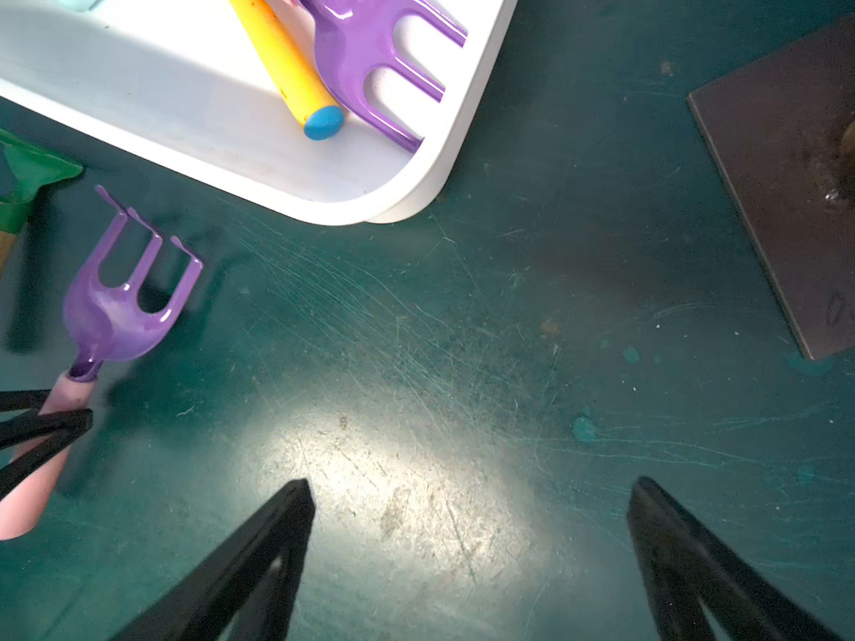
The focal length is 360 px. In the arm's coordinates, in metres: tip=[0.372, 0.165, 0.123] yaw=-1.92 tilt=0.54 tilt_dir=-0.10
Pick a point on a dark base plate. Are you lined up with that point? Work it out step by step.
Dark base plate: pixel (838, 221)
Where the gripper would land: (492, 414)
Offset right in the image ~ 0.177 m
Offset up in the image ~ 0.099 m
Image right, in the arm's axes = (cos(yaw), sin(yaw)) = (cos(-1.92), sin(-1.92)) = (-0.342, -0.940)
Image up, in the arm's axes = (-sin(yaw), cos(yaw)) = (0.940, -0.342)
Move = offset right * image right + offset up * image up = 0.177 * (-0.342, -0.940) + 0.099 * (0.940, -0.342) = (0.033, -0.200) m
New position = tip + move = (0.372, 0.165) + (0.033, -0.200) = (0.405, -0.035) m
Distance to move = sqrt(0.033**2 + (-0.200)**2) = 0.203 m
Lined up (within 0.02 m)? 0.203 >= 0.02, so no
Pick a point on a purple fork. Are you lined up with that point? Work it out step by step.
Purple fork: pixel (371, 60)
Where the gripper would land: (492, 414)
Offset right in the image ~ -0.071 m
Offset up in the image ~ 0.191 m
Image right, in the arm's axes = (cos(yaw), sin(yaw)) = (cos(-1.92), sin(-1.92)) = (-0.342, -0.940)
Image up, in the arm's axes = (-sin(yaw), cos(yaw)) = (0.940, -0.342)
Move = offset right * image right + offset up * image up = -0.071 * (-0.342, -0.940) + 0.191 * (0.940, -0.342) = (0.204, 0.001) m
New position = tip + move = (0.372, 0.165) + (0.204, 0.001) = (0.576, 0.166) m
Distance to move = sqrt(0.204**2 + 0.001**2) = 0.204 m
Lined up (within 0.02 m)? 0.204 >= 0.02, so no
